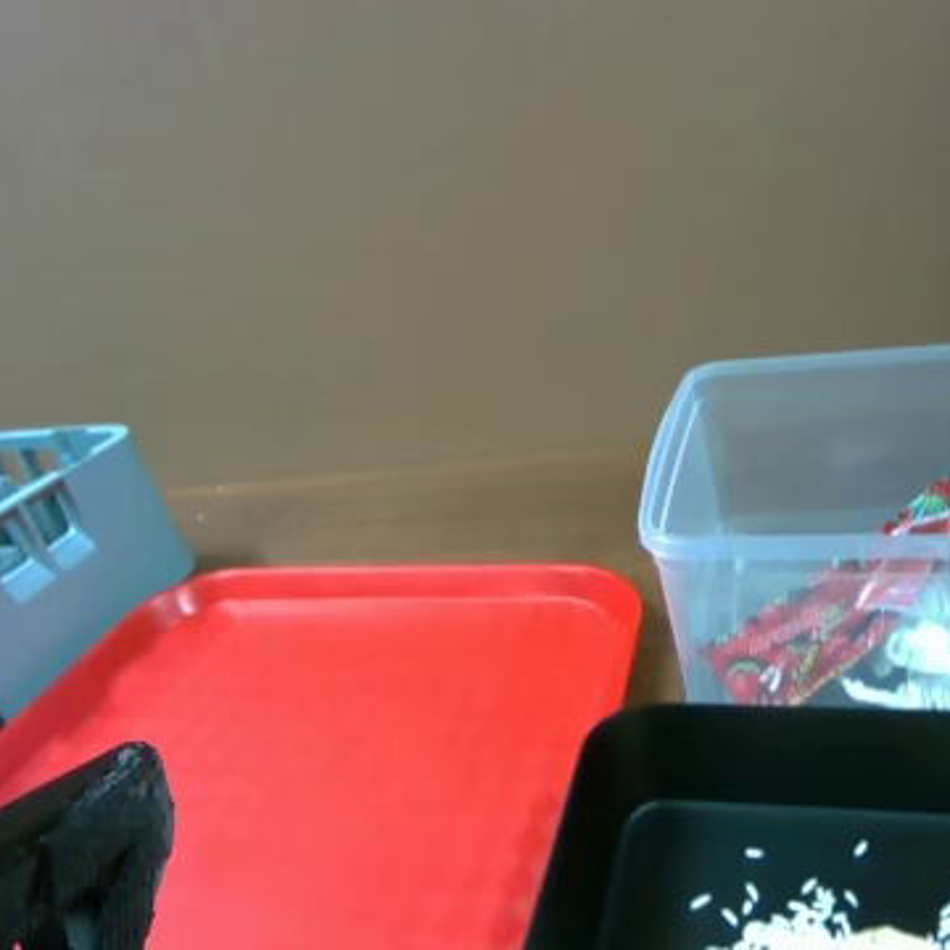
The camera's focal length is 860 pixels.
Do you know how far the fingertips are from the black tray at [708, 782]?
approx. 9.6in
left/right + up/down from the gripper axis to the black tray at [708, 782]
right 1.8in / down 6.5in
